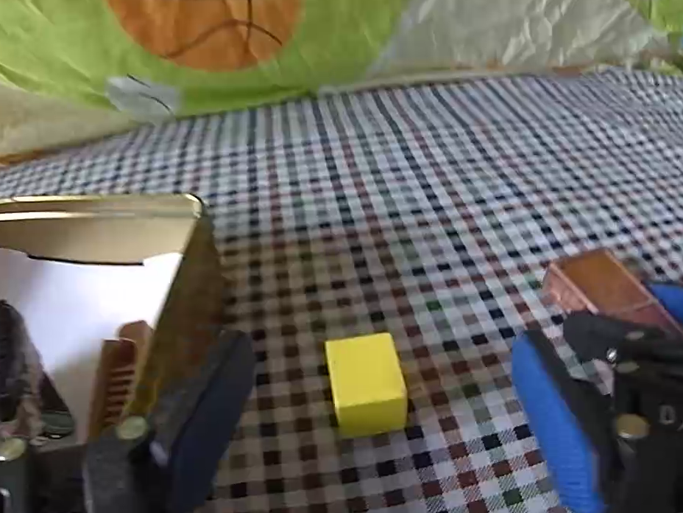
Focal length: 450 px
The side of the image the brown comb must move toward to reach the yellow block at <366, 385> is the right.
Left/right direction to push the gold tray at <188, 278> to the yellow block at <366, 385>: right.
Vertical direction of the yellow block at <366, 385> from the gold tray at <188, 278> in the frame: down
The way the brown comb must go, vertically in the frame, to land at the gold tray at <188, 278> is up.
